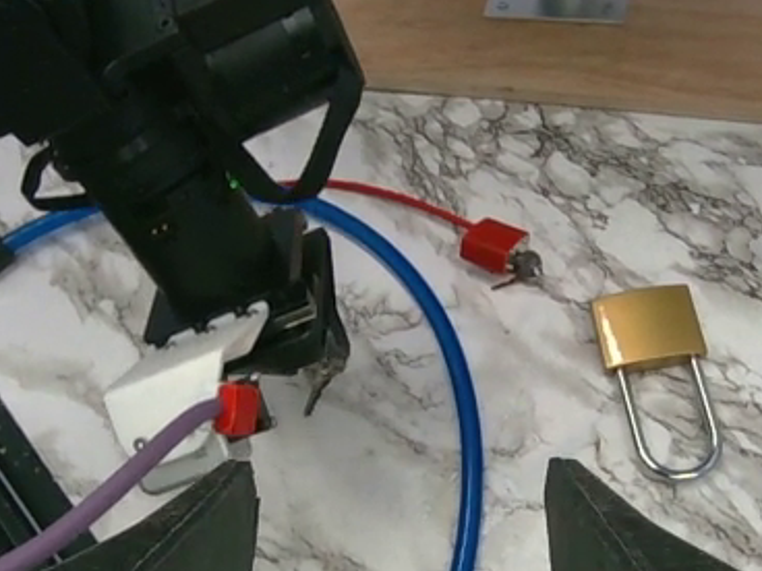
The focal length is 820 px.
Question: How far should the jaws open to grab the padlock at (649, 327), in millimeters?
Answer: Looks like 48 millimeters.

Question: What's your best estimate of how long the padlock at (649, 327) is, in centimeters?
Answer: Looks like 11 centimeters.

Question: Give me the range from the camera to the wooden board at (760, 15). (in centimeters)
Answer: 55 centimeters, roughly.

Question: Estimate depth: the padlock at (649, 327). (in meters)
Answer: 0.46 meters, roughly.

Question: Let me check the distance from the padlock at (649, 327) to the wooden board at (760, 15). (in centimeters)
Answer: That's roughly 26 centimeters.

